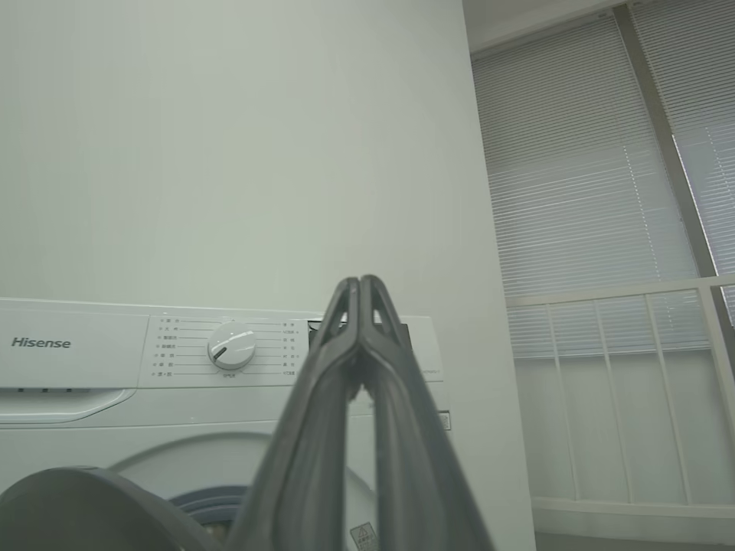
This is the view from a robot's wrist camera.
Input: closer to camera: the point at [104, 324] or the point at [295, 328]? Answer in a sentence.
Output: The nearer one is the point at [104, 324].
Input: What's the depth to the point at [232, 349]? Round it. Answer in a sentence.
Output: I'd estimate 46 centimetres.
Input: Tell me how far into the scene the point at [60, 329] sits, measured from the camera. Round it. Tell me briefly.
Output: 40 centimetres or so.
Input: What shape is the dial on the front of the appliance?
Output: The dial is round.
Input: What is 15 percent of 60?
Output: Nine
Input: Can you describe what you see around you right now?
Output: I'm looking up at a white Hisense front-loading washing machine standing against a plain pale wall, with my grey gripper fingers in the foreground. To the right there are tall windows with blinds, and a white railing in front of them.
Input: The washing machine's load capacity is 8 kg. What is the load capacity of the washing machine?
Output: The washing machine's load capacity is 8 kg.
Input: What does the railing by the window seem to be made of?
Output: Painted metal
